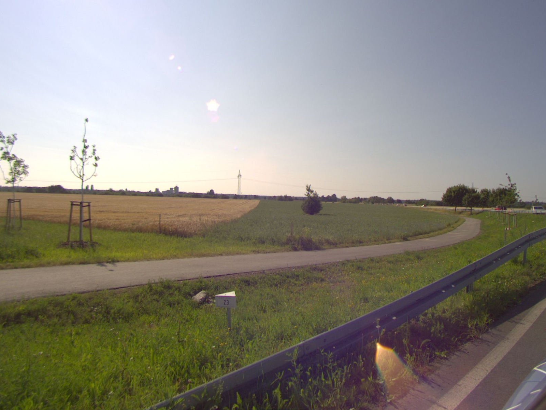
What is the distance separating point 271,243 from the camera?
17.3 m

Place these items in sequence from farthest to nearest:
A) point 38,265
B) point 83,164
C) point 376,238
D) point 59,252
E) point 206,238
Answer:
1. point 376,238
2. point 206,238
3. point 83,164
4. point 59,252
5. point 38,265

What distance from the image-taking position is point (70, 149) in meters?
13.7

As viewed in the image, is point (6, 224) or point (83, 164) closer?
point (83, 164)

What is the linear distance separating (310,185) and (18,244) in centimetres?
6660

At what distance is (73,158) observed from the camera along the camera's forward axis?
13.5 meters

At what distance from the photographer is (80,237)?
637 inches

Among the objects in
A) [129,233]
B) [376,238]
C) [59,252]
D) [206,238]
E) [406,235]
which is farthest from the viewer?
[406,235]

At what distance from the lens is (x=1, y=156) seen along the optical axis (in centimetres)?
1941

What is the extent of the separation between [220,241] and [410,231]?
1971cm

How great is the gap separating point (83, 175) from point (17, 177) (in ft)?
30.9

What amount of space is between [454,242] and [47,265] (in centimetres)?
2456

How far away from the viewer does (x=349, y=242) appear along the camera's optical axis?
2079 cm

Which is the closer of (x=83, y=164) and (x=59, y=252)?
(x=59, y=252)

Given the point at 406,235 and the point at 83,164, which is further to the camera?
the point at 406,235

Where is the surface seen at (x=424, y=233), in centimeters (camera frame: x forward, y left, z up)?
(3308, -1479, -269)

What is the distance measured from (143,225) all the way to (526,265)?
727 inches

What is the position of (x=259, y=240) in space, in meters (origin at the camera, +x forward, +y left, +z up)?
(17.52, 0.71, -1.77)

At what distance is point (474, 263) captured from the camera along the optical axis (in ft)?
26.5

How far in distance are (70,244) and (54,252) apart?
2046 mm

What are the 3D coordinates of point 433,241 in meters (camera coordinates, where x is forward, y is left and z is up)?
(25.17, -11.93, -2.59)

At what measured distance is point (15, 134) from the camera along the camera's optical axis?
64.7 feet

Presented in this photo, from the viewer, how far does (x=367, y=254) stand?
15.4 metres
